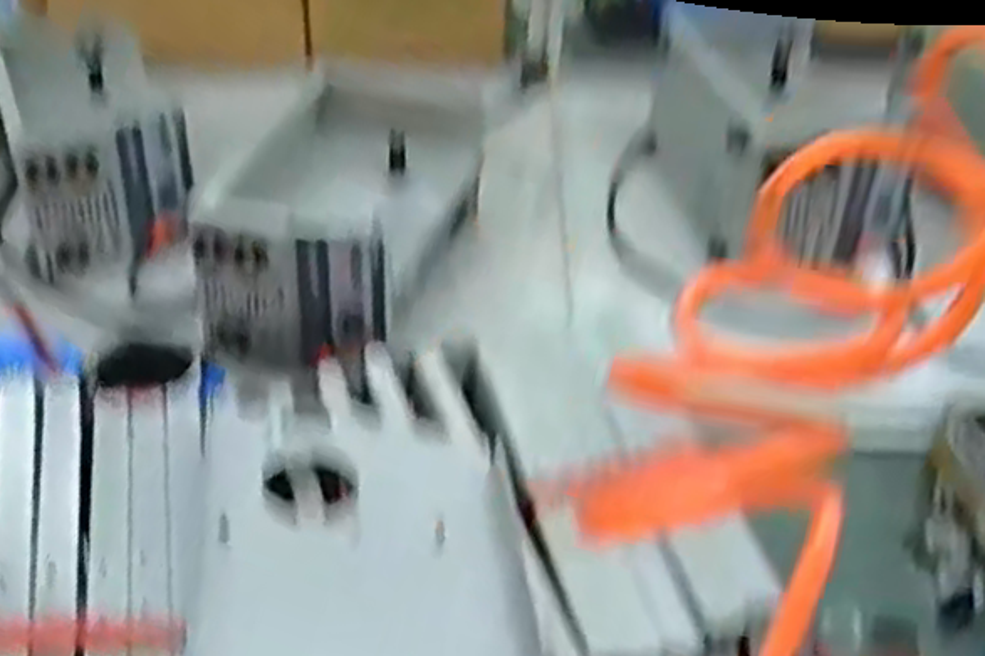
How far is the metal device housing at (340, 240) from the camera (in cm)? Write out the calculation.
Edges: (399, 69), (234, 370)
Actual span ≈ 30.5 cm
Span in pixels = √((399 - 234)² + (370 - 69)²) = 343 px
Focal length ≈ 1190 px
Depth = focal length · actual span / span in pixels = 1190 · 30.5 / 343 = 105.8 cm
